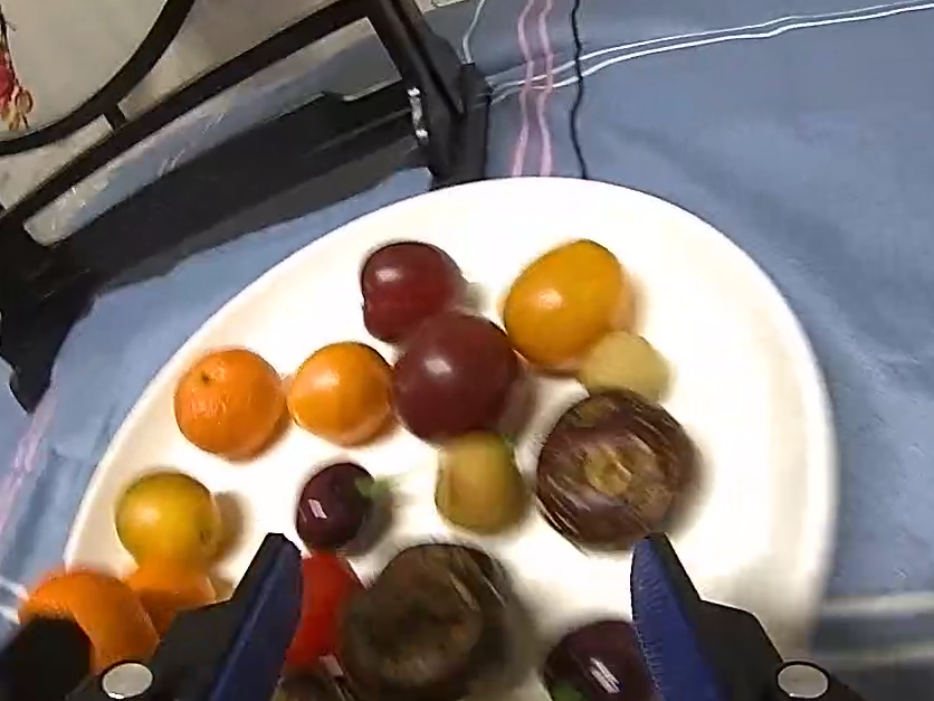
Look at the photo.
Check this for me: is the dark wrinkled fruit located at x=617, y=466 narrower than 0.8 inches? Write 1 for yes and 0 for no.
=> 0
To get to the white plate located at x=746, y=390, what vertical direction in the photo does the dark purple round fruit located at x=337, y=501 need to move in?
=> up
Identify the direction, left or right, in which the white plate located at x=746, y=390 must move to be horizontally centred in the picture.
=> left
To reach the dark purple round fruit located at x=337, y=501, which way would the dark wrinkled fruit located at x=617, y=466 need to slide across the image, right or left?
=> left
